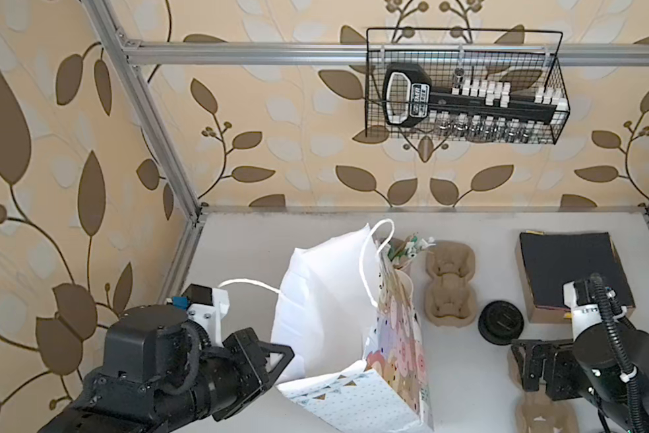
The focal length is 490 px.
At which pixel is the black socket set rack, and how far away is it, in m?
(473, 103), 0.852 m
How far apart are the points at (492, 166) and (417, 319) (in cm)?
52.8
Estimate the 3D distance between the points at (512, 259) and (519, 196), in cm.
20.0
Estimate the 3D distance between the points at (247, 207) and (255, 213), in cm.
4.9
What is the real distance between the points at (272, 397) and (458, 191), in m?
0.81
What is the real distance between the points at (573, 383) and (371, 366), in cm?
23.9
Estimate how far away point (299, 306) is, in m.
0.67
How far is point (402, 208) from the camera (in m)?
1.27
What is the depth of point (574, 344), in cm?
49.3
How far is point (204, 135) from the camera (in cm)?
110.2
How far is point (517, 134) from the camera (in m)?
0.90
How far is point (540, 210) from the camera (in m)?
1.26
